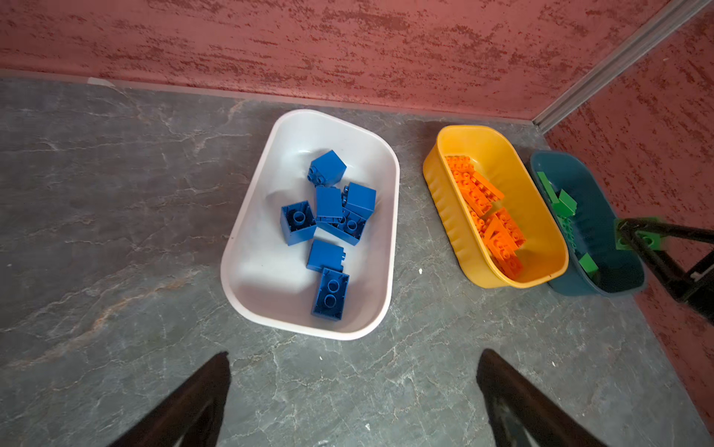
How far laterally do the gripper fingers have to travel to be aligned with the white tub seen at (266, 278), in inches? 3.8 in left, approximately.
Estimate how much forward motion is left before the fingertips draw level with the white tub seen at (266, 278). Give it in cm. 16.9 cm ahead.
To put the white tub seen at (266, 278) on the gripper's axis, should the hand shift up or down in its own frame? Go down.
